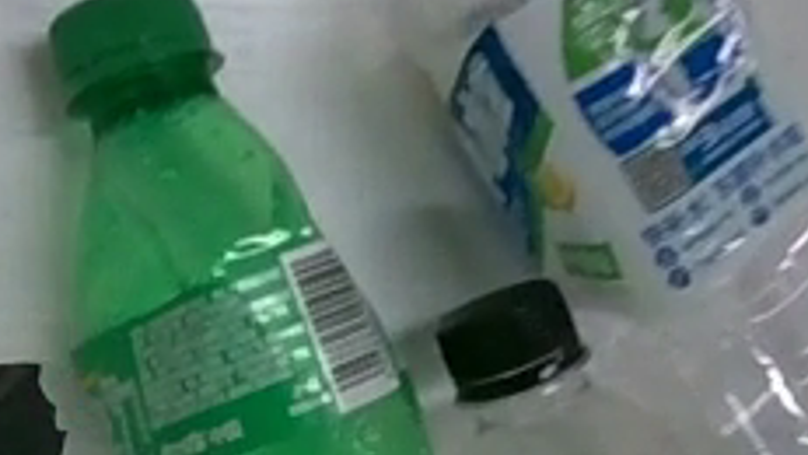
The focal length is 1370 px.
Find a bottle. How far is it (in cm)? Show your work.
Position in the image: (236, 355)
Edge pixels: (121, 454), (377, 326)
Span in the image = √((377 − 121)² + (454 − 326)²) = 286 px
Physical span ≈ 5.4 cm
Distance = focal length × physical span / span in the image = 1370 × 5.4 / 286 = 25.9 cm
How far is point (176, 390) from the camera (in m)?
0.247
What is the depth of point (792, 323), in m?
0.296
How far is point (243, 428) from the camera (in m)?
0.243
